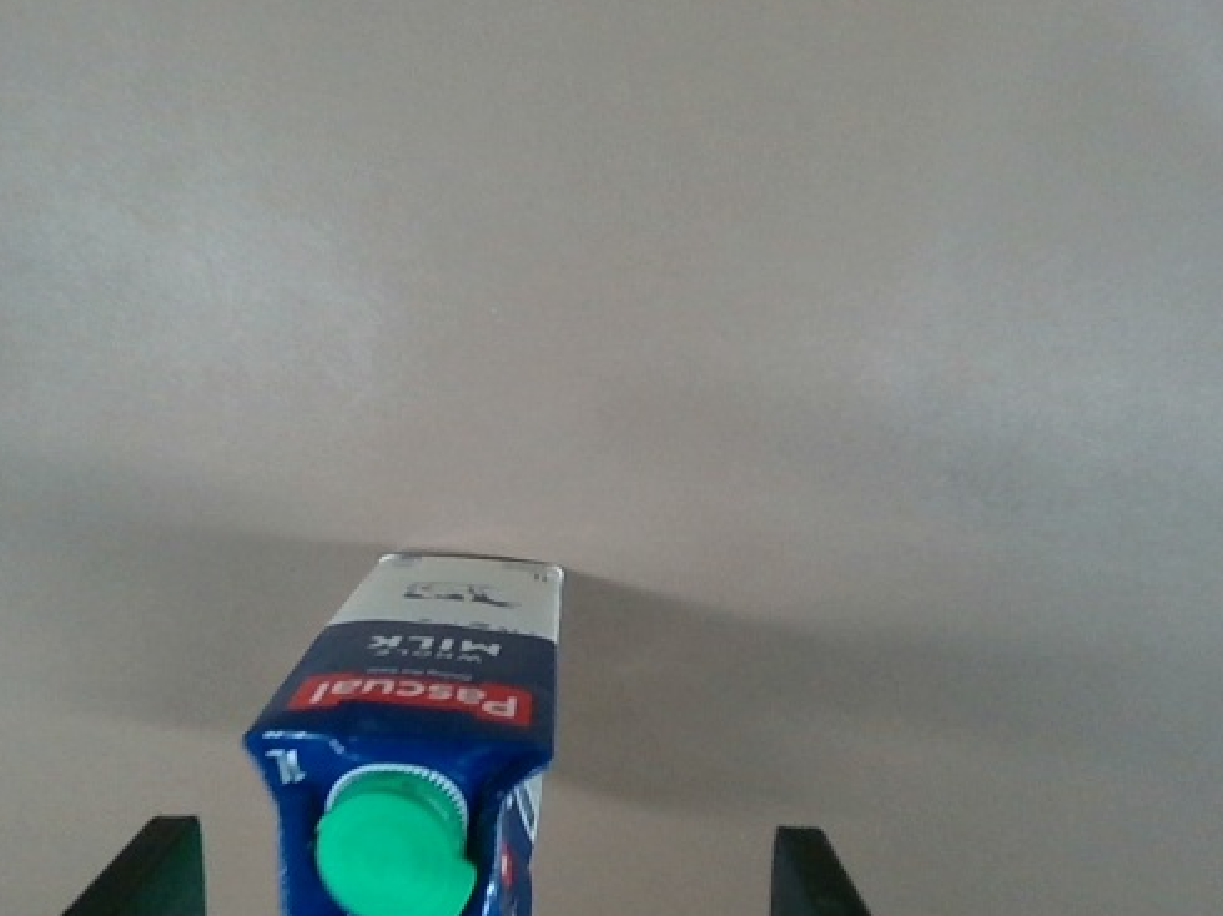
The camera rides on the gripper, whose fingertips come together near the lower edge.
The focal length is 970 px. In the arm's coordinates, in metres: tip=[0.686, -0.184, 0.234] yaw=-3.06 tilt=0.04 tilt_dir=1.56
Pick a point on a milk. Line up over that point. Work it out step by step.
Milk: pixel (405, 802)
Spot straight below the gripper: (503, 764)
Gap right in the image ≈ -0.020 m
Gap up in the image ≈ -0.004 m
Image right, in the arm's axes = (cos(yaw), sin(yaw)) = (cos(-3.06), sin(-3.06)) = (-0.997, -0.082)
Image up, in the arm's axes = (-sin(yaw), cos(yaw)) = (0.082, -0.997)
Move = gap right × image right + gap up × image up = -0.020 × (-0.997, -0.082) + (-0.004) × (0.082, -0.997) = (0.020, 0.006) m
Target = tip + move = (0.686, -0.184) + (0.020, 0.006) = (0.706, -0.178) m
Distance to move = √(0.020² + 0.006²) = 0.021 m
Lined up before the move (within 0.02 m)? 0.021 ≥ 0.02, so no
